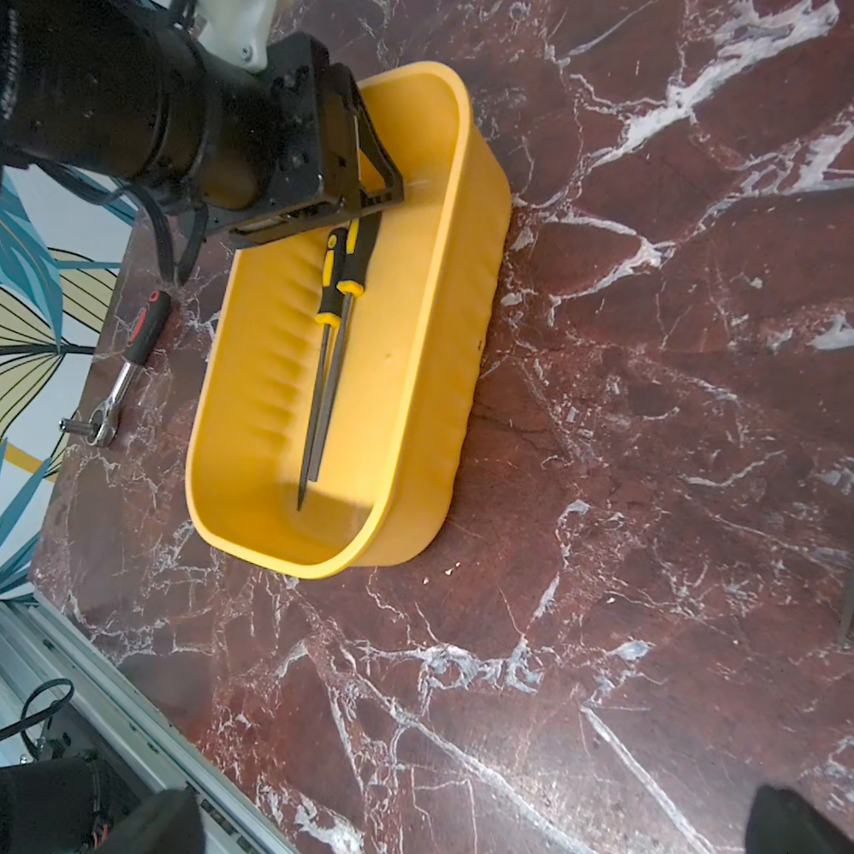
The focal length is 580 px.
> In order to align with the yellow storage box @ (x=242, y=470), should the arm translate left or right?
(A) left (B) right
(A)
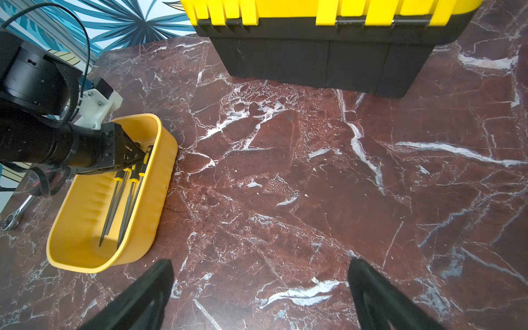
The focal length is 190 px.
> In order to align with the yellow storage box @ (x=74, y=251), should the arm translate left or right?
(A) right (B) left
(B)
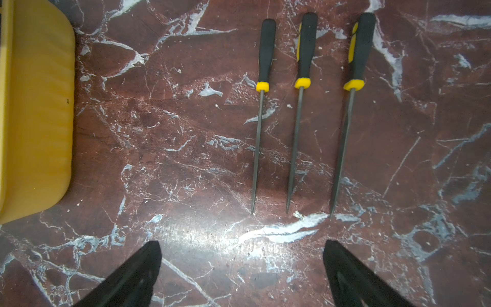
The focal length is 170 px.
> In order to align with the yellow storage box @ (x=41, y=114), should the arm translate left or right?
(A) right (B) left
(B)
